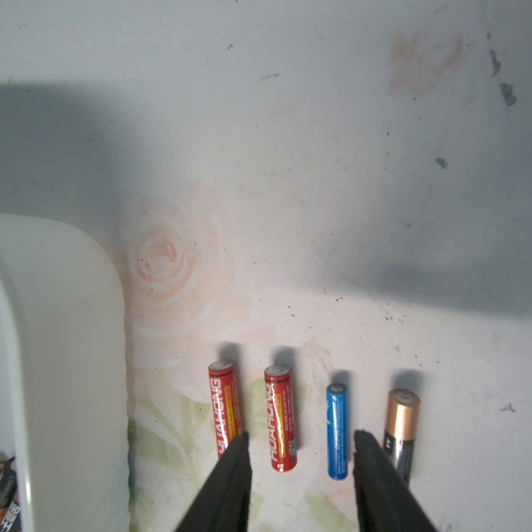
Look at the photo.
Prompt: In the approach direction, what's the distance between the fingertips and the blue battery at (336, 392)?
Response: About 42 mm.

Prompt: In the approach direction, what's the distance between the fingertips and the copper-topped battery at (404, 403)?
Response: About 33 mm.

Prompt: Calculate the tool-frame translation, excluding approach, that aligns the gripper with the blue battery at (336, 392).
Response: 21 mm to the right, then 24 mm down.

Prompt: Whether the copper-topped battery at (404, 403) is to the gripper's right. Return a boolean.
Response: True

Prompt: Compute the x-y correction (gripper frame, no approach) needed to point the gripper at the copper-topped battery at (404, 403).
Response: 50 mm to the right, then 21 mm down.

